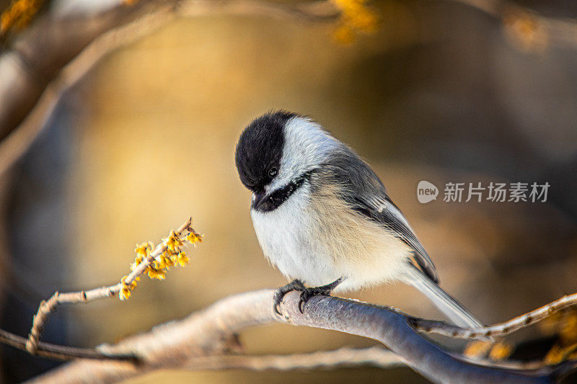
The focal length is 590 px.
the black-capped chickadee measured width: 6.4 cm
